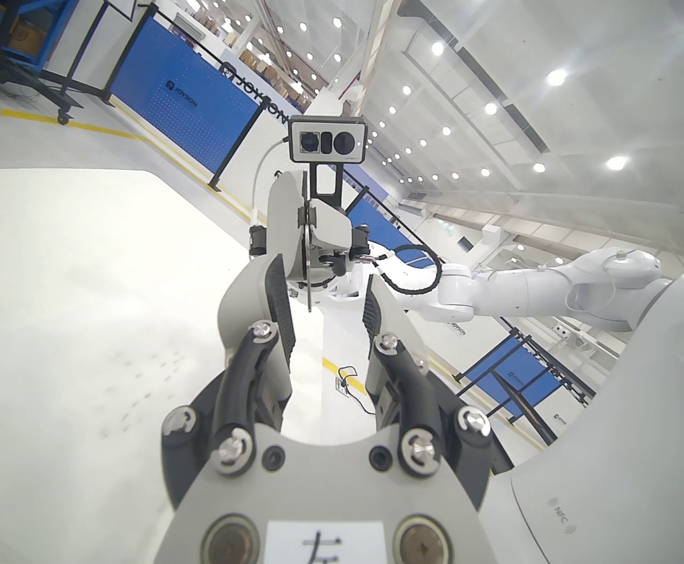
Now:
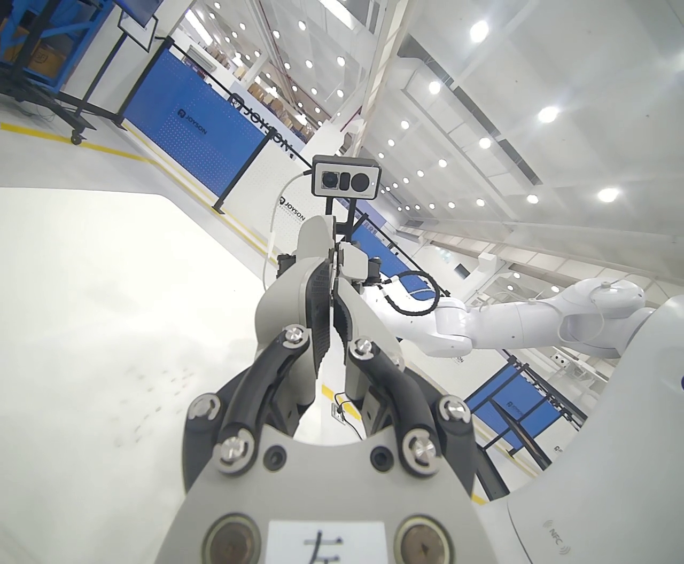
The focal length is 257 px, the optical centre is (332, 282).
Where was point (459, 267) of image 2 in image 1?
[463, 240]
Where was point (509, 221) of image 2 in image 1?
[515, 191]
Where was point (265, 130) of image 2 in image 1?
[259, 100]
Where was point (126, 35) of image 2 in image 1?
[107, 4]
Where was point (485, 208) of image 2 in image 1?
[490, 177]
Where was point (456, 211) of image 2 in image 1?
[460, 182]
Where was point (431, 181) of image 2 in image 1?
[434, 150]
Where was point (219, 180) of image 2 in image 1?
[214, 156]
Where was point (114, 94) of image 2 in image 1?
[99, 69]
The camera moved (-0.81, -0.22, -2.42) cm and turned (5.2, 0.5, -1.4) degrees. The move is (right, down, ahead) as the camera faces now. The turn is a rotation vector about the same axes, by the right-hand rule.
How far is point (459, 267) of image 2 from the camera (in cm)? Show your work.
Match in image 1: (463, 240)
Lens distortion: small
Without the rotation = (463, 240) rotated by (-5.2, -0.5, 1.4) degrees = (460, 267)
Disparity in x = 460 - 459 = 1 px, too small to triangulate
Estimated depth ≈ 609.0 cm
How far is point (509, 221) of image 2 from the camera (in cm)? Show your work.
Match in image 1: (515, 191)
Lens distortion: small
Without the rotation = (515, 191) rotated by (-5.2, -0.5, 1.4) degrees = (509, 221)
Disparity in x = 509 - 509 = 0 px, too small to triangulate
Estimated depth ≈ 525.3 cm
